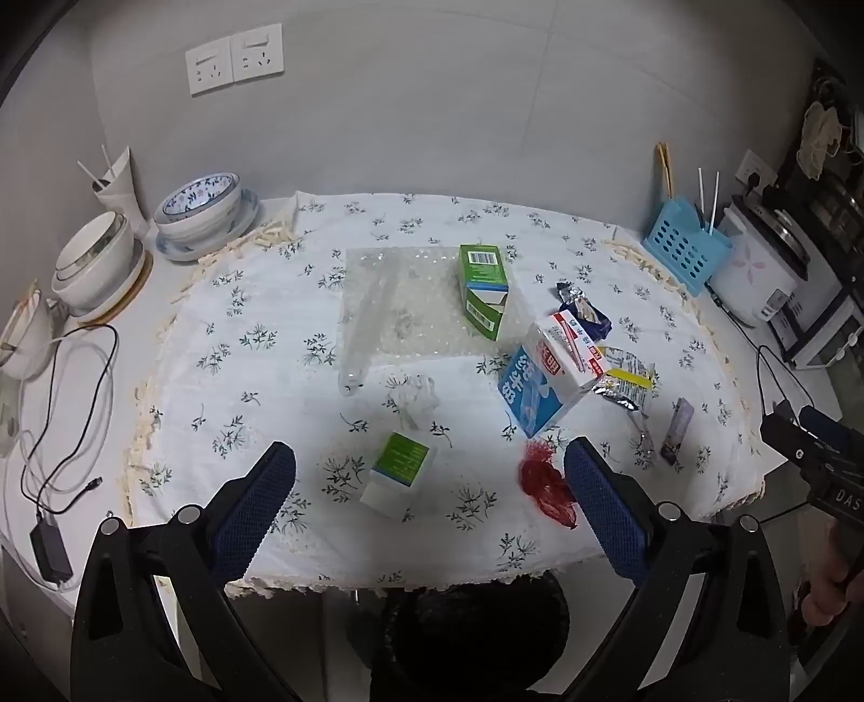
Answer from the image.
Can I get the width of the green carton (m)? No need to be exact.
=> 0.05
